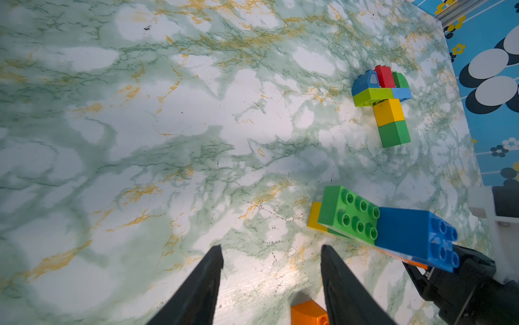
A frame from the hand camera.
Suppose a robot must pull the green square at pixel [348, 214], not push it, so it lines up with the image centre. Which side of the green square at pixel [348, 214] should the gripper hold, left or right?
left
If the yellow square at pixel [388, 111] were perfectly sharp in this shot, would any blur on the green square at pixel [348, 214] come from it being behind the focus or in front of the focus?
in front of the focus
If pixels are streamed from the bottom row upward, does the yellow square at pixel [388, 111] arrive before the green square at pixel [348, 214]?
no
